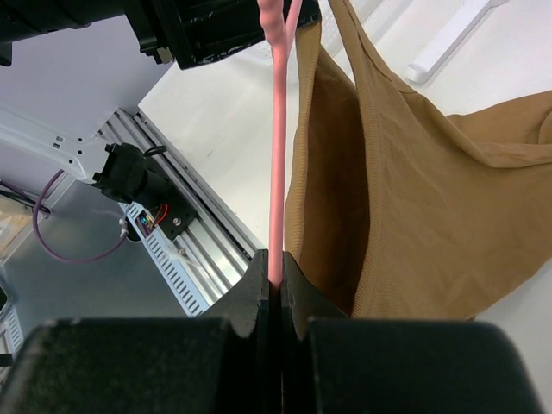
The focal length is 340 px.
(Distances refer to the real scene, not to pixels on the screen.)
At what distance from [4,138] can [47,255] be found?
1.344 feet

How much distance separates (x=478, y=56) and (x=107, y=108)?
29.89 inches

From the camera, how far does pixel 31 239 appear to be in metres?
0.786

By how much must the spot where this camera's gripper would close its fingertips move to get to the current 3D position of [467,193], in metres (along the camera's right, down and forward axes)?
(0.216, -0.039, 0.233)

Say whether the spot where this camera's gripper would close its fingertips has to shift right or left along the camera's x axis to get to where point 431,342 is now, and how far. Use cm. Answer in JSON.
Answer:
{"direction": "right", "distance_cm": 1.6}

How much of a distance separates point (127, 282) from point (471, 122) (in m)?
0.610

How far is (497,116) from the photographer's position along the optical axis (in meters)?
0.425

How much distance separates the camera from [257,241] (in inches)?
20.78

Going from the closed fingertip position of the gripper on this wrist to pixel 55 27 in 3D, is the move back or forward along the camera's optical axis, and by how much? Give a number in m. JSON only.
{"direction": "forward", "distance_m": 0.037}

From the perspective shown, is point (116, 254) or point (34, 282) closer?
point (116, 254)

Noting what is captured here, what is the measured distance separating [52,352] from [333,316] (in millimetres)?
59

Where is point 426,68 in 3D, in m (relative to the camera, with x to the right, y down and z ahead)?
(0.208, -0.201, 0.473)

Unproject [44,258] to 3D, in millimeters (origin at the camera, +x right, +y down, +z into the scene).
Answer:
(-523, 106, 743)

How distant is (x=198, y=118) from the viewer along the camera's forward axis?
2.207ft

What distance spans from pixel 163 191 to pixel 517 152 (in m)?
0.539

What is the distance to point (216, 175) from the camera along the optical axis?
605 millimetres

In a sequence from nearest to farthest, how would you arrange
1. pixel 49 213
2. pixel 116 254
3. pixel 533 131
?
pixel 533 131, pixel 116 254, pixel 49 213

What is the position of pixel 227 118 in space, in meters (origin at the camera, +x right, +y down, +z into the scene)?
(-0.099, -0.174, 0.638)

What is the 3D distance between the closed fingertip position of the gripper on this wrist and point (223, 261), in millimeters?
409

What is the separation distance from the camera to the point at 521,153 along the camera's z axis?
0.386 meters

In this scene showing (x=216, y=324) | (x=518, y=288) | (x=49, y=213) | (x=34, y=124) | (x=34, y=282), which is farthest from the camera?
(x=49, y=213)

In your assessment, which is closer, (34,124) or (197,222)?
(34,124)

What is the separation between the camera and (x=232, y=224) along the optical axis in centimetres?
56.1

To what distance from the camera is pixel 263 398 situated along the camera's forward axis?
0.069 metres

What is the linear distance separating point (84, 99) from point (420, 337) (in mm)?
886

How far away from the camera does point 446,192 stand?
0.377m
